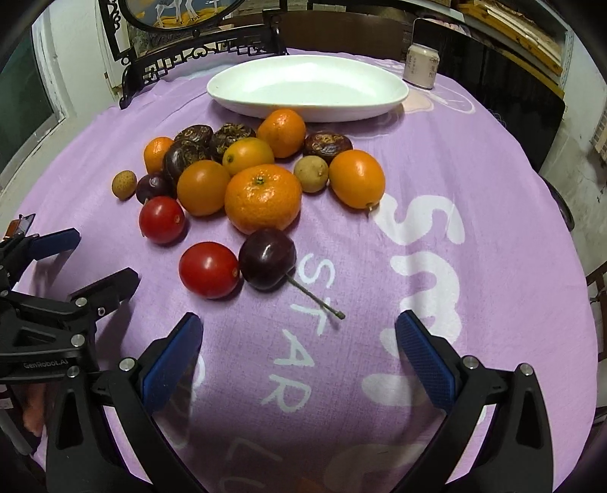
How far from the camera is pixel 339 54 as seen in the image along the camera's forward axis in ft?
1.427

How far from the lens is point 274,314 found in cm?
11.4

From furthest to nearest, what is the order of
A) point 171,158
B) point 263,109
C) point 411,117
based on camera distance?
point 411,117, point 263,109, point 171,158

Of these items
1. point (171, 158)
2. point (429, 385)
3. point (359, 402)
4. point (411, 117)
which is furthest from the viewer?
point (411, 117)

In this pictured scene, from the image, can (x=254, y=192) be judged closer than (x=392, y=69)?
Yes

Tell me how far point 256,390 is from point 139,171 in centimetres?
21.8

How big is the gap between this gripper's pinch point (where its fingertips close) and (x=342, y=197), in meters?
0.074

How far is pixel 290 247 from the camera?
4.47 inches

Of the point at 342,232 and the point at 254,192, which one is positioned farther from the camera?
the point at 342,232

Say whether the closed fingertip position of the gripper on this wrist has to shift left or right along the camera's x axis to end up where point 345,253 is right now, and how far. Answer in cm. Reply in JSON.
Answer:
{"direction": "right", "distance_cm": 2.5}

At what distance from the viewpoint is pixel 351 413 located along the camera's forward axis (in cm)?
8.6

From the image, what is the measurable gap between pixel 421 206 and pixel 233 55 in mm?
537

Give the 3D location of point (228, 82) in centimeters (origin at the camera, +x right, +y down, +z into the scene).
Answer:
(-10.2, -23.1, 25.6)

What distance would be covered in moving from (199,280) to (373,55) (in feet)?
3.934

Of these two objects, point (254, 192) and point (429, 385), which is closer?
point (429, 385)

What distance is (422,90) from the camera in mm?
308

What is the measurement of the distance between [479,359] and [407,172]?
5.84 inches

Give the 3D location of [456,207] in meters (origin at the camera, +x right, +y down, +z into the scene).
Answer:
(0.120, -0.031, 0.149)

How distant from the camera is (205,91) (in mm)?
283

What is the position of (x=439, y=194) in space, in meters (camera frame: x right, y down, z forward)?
(0.108, -0.041, 0.156)

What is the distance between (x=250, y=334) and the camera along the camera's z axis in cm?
10.8

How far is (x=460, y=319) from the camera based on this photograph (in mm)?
103

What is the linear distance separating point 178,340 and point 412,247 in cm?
13.5

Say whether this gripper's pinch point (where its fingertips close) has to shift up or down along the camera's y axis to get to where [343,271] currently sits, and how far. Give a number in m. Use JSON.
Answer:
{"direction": "up", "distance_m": 0.023}

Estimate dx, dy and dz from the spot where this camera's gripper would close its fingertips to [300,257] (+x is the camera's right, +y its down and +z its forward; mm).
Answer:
(-1, -31, 3)

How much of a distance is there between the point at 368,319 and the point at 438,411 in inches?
2.59

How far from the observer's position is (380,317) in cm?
11.2
